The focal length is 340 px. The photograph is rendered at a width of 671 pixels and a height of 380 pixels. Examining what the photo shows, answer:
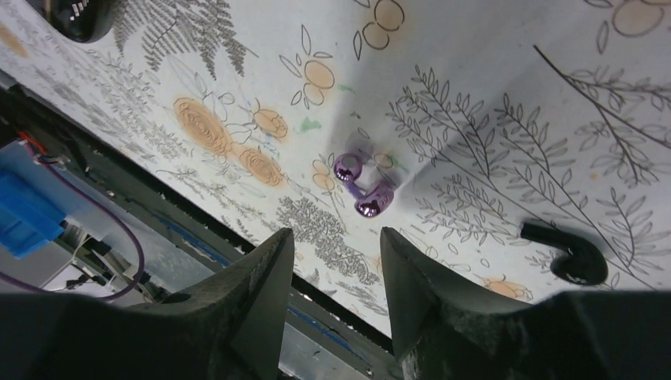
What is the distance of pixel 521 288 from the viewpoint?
160mm

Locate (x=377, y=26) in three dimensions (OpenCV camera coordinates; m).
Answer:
(0.012, -0.051, 0.104)

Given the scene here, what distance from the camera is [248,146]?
18.6cm

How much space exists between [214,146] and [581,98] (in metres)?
0.179

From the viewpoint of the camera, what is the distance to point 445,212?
0.148m

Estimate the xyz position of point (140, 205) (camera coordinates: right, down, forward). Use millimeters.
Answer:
(-213, 12, 366)

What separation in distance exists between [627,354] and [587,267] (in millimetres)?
109

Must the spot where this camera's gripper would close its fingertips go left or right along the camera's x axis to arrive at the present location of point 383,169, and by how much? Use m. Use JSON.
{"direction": "right", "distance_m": 0.020}

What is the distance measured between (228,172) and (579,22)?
7.54 inches

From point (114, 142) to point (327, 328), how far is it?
26.5 centimetres

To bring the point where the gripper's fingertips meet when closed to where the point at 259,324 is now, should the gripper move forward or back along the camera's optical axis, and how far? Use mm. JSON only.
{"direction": "back", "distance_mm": 62}

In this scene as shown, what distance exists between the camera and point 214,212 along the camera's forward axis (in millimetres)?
282

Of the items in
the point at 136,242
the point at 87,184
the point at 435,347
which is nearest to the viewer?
the point at 435,347

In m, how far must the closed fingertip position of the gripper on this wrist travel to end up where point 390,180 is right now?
0.034

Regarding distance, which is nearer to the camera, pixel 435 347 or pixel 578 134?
pixel 435 347

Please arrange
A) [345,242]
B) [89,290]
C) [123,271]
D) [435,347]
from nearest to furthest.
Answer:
[435,347]
[345,242]
[123,271]
[89,290]

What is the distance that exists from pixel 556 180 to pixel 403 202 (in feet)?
0.204

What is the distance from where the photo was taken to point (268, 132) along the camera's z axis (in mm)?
169

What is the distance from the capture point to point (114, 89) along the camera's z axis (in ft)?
0.706

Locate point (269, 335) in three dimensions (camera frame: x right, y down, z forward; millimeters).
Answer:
(-20, 41, 99)

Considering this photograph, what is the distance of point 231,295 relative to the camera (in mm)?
76

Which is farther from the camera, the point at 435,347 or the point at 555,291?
the point at 555,291

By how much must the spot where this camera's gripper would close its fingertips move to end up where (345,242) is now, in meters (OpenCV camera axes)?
(0.005, 0.012, 0.061)

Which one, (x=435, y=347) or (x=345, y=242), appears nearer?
(x=435, y=347)

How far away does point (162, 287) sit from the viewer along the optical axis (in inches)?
31.78

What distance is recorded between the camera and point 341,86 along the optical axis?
12.7cm

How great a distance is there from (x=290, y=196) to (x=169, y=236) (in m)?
0.259
